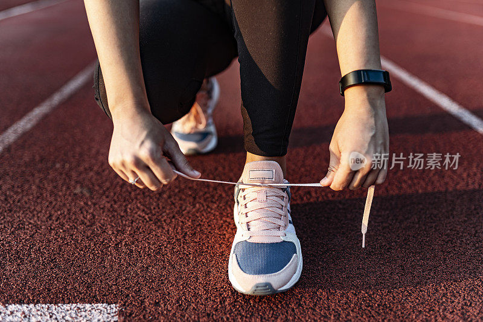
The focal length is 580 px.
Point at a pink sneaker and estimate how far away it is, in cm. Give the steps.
Pixel: (263, 234)
Endpoints: (262, 161), (264, 293)
Span in the image = sqrt((264 - 262)^2 + (293 - 161)^2) = 132 px
Actual span ≈ 19.0 cm
Distance from the camera = focal length * actual span / span in the image = 580 * 19.0 / 132 = 83.5 cm
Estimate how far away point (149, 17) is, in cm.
89.5
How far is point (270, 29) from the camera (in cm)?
79.5
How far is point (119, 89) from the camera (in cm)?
75.1
